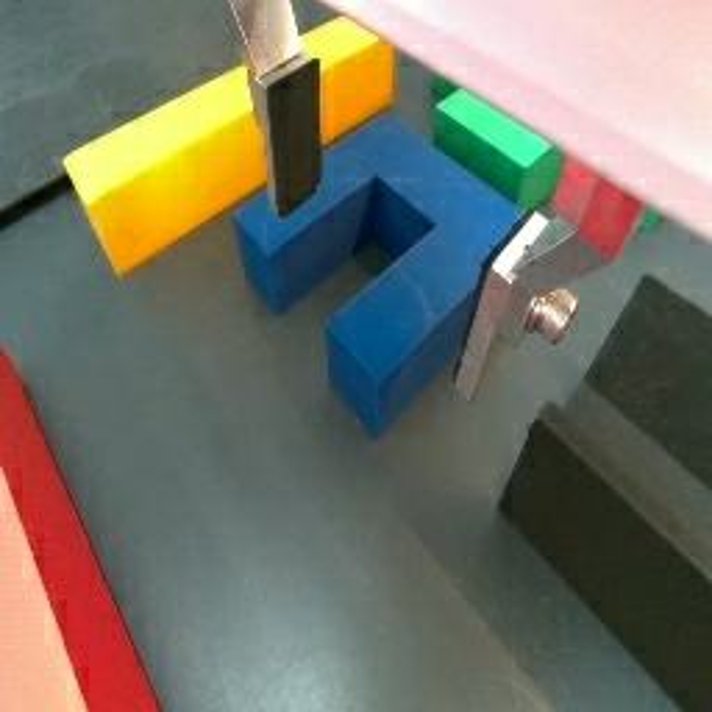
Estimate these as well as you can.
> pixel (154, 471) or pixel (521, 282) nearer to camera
pixel (521, 282)
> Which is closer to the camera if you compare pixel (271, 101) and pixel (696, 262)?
pixel (271, 101)
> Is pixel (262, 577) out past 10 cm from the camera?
yes
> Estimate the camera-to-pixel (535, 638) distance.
14 cm
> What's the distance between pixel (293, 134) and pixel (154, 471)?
11 cm
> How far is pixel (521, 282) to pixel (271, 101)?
10 cm
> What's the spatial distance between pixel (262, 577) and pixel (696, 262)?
24 cm
